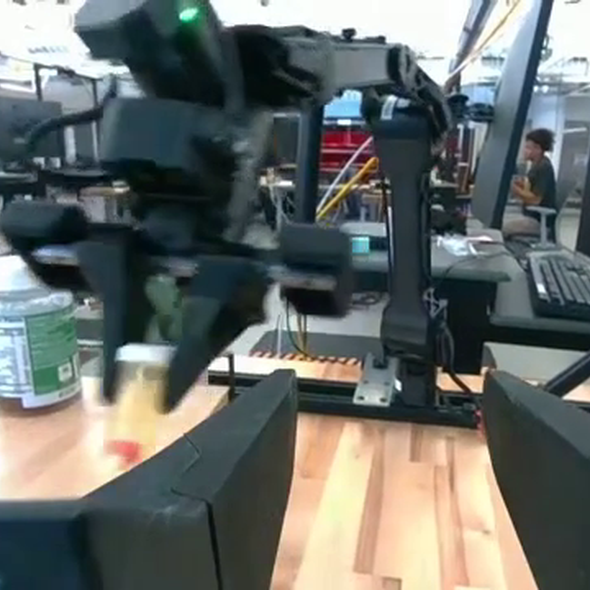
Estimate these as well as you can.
The sideways correction needed to align the end effector with the cap located at column 9, row 276 is 10 inches to the left.
Projected onto the approach axis, the distance from the fingertips to the cap located at column 9, row 276 comes to 10 inches.
